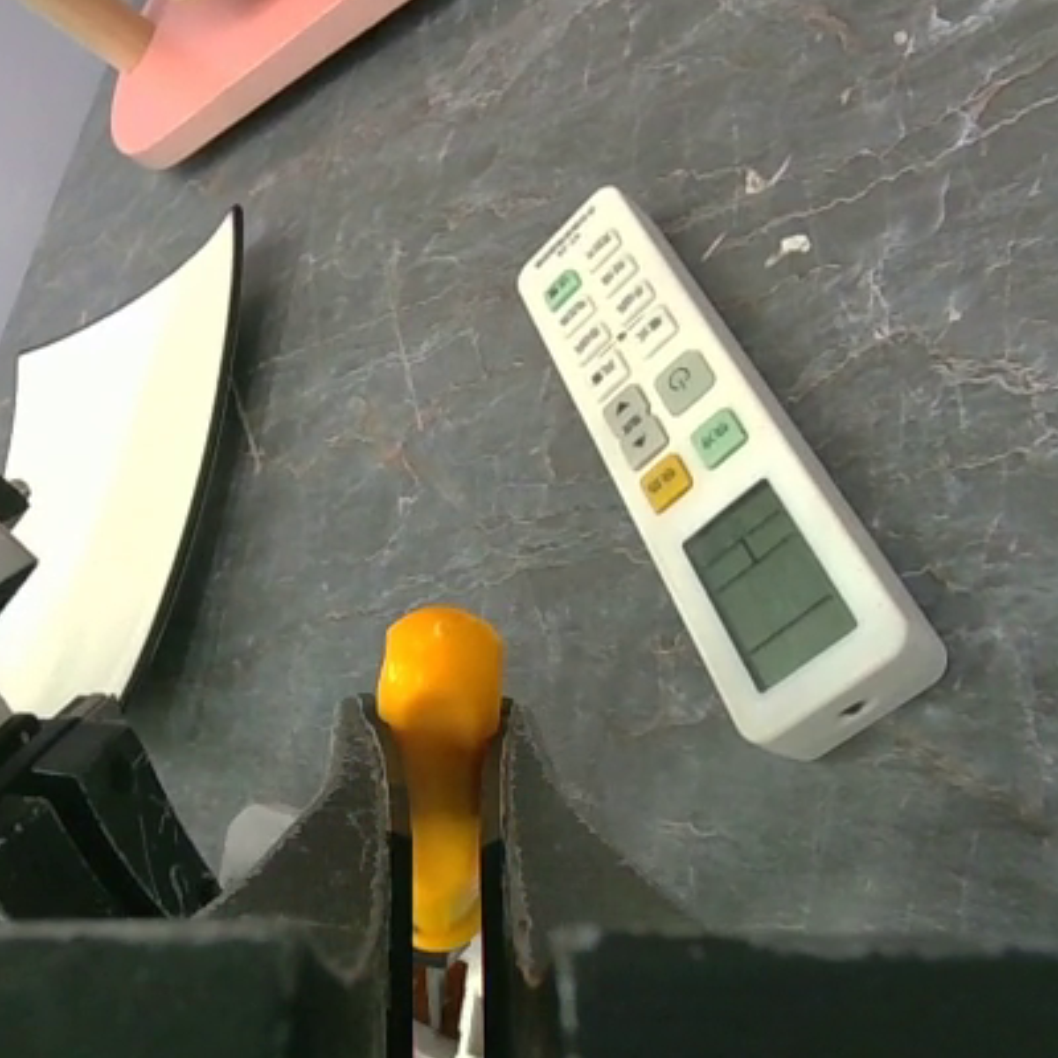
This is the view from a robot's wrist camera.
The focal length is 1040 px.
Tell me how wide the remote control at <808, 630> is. 3.6cm
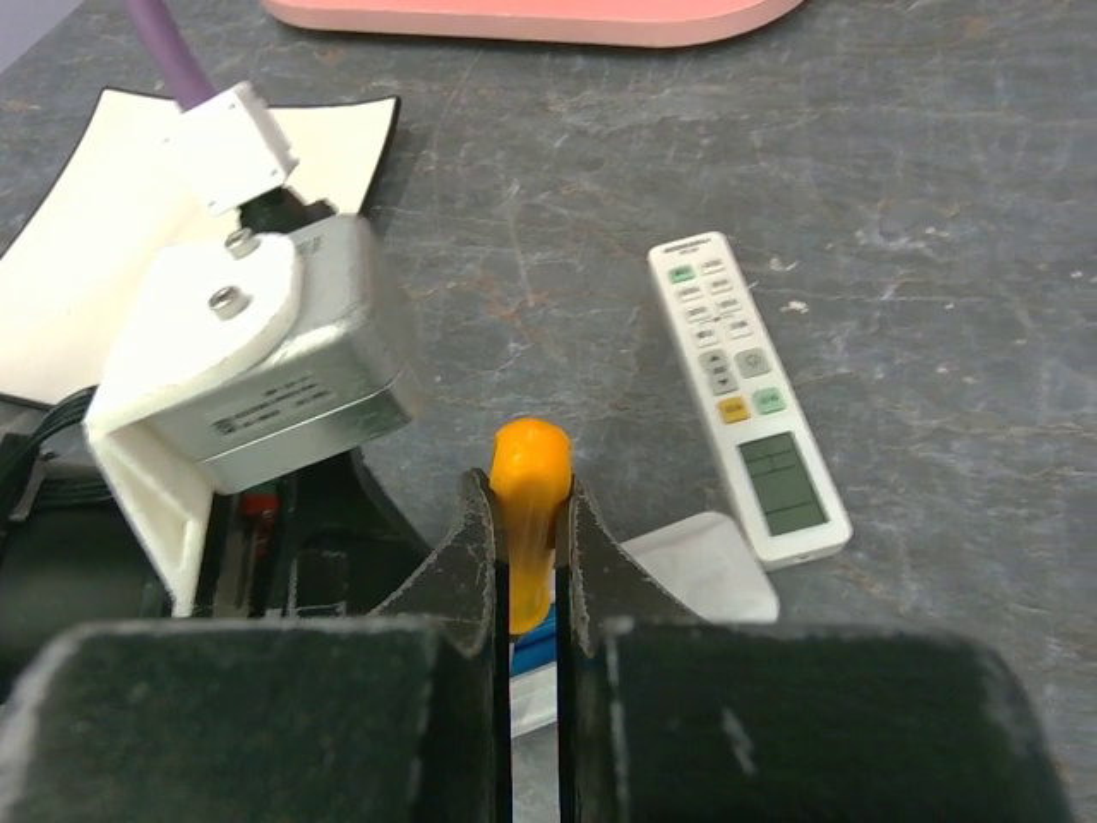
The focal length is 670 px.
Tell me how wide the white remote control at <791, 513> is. 3.8cm
